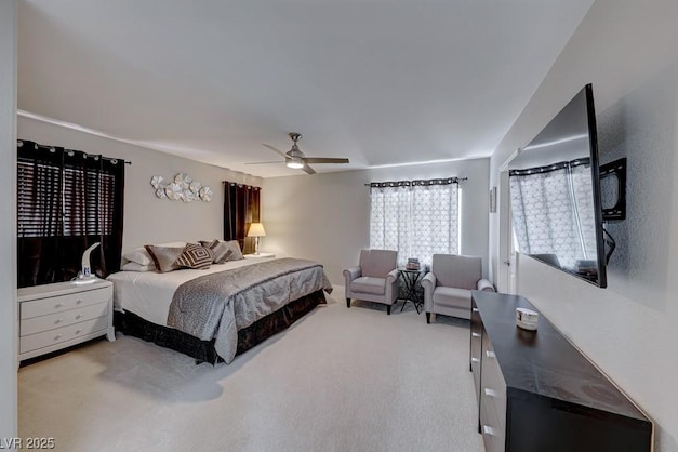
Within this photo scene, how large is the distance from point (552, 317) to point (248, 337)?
2608mm

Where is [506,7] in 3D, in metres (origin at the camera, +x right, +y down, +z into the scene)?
(0.80, -1.05, 1.23)

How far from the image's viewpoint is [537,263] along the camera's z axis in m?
1.84

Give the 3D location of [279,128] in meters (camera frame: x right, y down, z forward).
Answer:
(-0.65, -1.07, 2.83)

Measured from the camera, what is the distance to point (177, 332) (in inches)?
105

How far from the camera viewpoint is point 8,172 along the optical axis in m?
1.17

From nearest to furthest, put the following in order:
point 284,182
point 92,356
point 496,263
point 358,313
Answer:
1. point 92,356
2. point 496,263
3. point 358,313
4. point 284,182

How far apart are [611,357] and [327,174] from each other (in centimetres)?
469

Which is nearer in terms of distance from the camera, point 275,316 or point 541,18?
point 541,18

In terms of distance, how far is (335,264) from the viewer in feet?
17.3

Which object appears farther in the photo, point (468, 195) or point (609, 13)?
point (468, 195)

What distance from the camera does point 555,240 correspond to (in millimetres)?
1253

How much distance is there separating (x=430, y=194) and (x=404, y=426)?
3.42 metres

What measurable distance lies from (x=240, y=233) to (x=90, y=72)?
3.62m

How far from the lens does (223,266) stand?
12.3ft

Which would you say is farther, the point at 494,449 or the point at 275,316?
the point at 275,316

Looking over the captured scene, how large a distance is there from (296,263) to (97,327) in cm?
234

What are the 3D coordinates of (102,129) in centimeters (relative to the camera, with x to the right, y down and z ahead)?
(-270, -110, 295)

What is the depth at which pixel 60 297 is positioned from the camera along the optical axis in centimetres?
251

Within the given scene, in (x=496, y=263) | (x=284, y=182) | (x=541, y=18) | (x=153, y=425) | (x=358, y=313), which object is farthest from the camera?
(x=284, y=182)

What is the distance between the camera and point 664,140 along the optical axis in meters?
0.79

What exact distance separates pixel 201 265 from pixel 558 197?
12.4 feet

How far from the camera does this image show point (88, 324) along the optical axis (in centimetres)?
273
